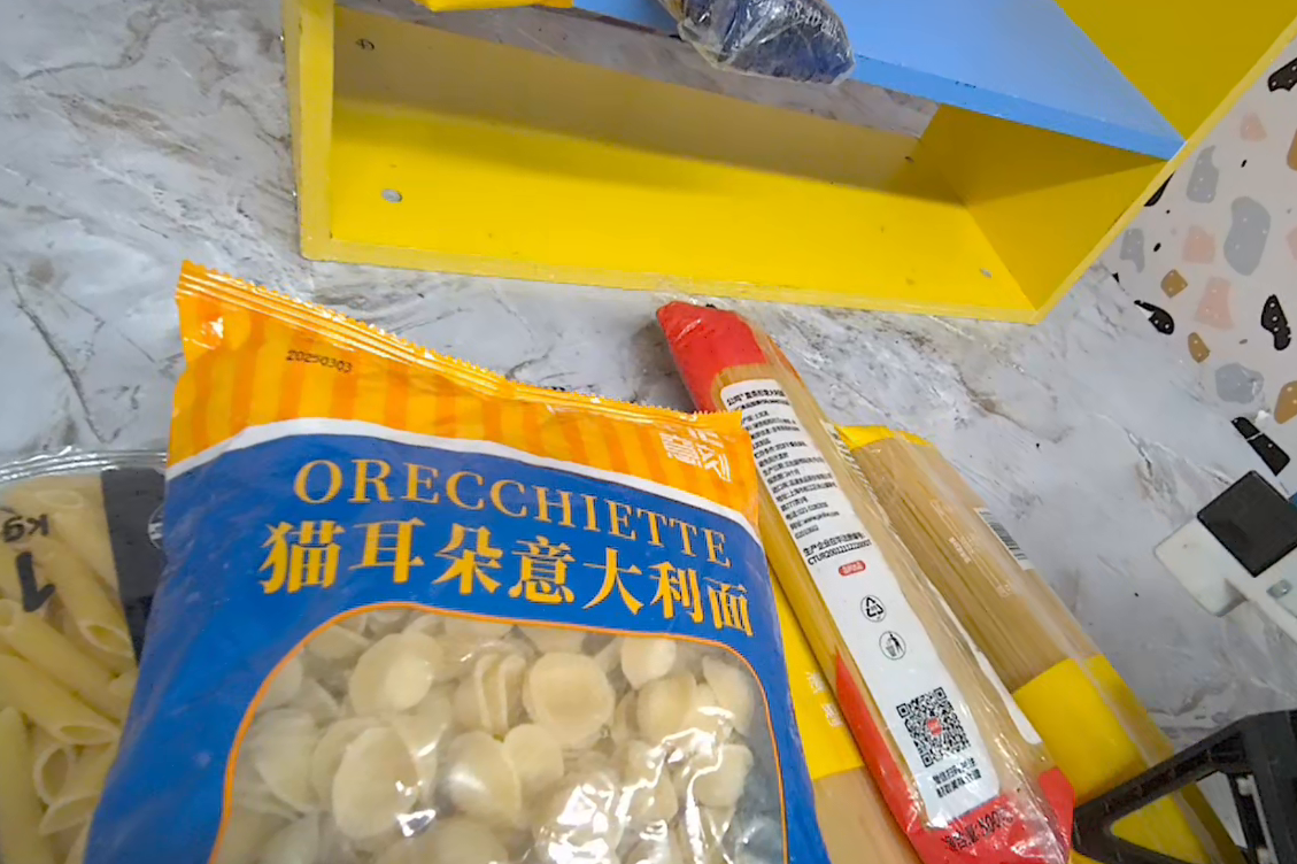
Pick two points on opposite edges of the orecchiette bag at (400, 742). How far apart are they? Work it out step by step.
Real span ≈ 15.7 cm
Opposite edges: (135, 696), (812, 815)
Span in the image = √((812 − 135)² + (815 − 696)²) = 687 px
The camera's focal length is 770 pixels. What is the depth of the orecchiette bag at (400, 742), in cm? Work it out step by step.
Distance from the camera = focal length × real span / span in the image = 770 × 15.7 / 687 = 17.6 cm
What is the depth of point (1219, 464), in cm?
58.6
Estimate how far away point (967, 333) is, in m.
0.551
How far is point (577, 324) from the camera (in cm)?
40.9
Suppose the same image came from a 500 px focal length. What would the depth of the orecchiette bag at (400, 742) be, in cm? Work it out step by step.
Distance from the camera = focal length × real span / span in the image = 500 × 15.7 / 687 = 11.4 cm
